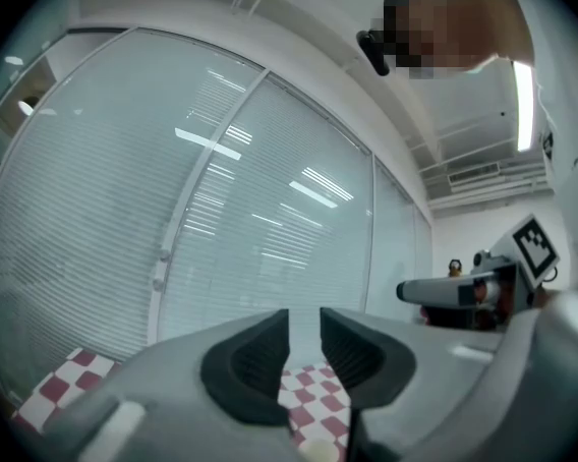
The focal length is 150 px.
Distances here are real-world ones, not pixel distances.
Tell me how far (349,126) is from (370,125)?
579 millimetres

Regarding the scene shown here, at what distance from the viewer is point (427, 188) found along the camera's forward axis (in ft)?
8.70

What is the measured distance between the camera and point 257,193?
70.1 cm

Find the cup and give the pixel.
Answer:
(319, 453)

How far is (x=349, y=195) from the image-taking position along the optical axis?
105.9 cm

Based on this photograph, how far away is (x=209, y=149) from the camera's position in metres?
0.59

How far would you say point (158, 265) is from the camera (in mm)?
452

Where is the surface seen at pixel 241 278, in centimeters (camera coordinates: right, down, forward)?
(-19.7, 19.5, 60.8)

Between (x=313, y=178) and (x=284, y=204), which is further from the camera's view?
(x=313, y=178)

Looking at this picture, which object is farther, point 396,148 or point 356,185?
point 396,148

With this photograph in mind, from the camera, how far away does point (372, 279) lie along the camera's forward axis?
1.08m

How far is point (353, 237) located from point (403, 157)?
6.896ft

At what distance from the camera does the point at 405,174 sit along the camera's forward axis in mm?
1852

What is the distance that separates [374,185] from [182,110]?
1508 mm

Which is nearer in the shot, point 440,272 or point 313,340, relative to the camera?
point 313,340

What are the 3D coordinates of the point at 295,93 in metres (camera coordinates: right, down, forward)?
(0.035, -1.068, 0.958)

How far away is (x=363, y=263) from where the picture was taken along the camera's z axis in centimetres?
103.5

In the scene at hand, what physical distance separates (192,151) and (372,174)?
1.43m
